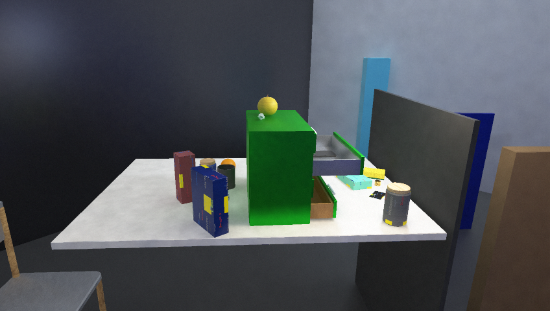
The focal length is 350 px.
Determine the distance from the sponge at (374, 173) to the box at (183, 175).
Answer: ~3.1 feet
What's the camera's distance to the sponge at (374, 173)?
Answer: ~5.7 feet
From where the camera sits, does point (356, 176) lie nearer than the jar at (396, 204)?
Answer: nope
